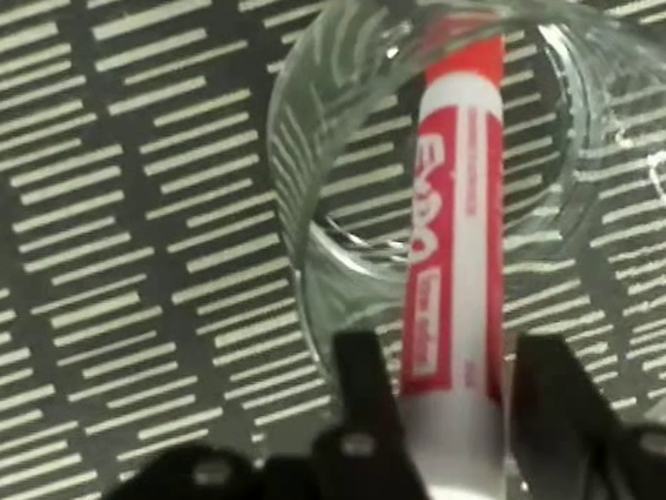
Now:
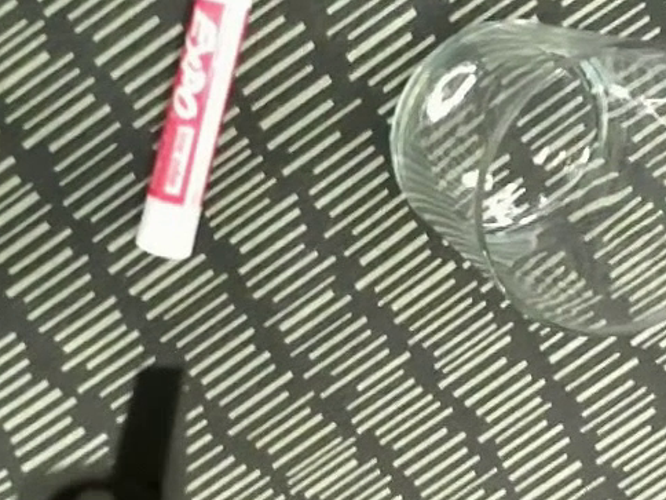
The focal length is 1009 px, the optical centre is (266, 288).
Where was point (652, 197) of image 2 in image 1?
[606, 304]
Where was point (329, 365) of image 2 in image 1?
[109, 393]
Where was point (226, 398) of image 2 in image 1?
out of view
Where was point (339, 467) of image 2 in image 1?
out of view
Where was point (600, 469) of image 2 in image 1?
out of view
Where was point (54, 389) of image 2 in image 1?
out of view
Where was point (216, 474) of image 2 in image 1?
out of view
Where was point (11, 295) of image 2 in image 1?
out of view
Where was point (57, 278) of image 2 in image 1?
out of view
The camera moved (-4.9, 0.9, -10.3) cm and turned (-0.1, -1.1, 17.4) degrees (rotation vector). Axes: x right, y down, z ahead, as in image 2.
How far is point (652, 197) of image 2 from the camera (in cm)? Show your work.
In image 1: (606, 304)
Lens distortion: small
Without the rotation = (606, 304) rotated by (0.1, 1.1, -17.4) degrees = (616, 196)
Disparity in x = 616 - 652 = -36 px
Pixels from centre = 616 - 266 = 350 px
Depth = (focal length * move right - pixels from centre * move ahead) / disparity = (1009 * (-4.9) - 350 * (-10.3)) / (-36) = (-4944.1 - (-3605)) / (-36) = -1339.1 / (-36) = 37.2 cm
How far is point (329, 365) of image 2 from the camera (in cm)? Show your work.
In image 1: (109, 393)
Lens distortion: small
Without the rotation = (109, 393) rotated by (0.1, 1.1, -17.4) degrees = (167, 430)
Disparity in x = 167 - 329 = -162 px
Pixels from centre = 167 - 266 = -99 px
Depth = (focal length * move right - pixels from centre * move ahead) / disparity = (1009 * (-4.9) - (-99) * (-10.3)) / (-162) = (-4944.1 - 1019.7) / (-162) = -5963.8 / (-162) = 36.8 cm
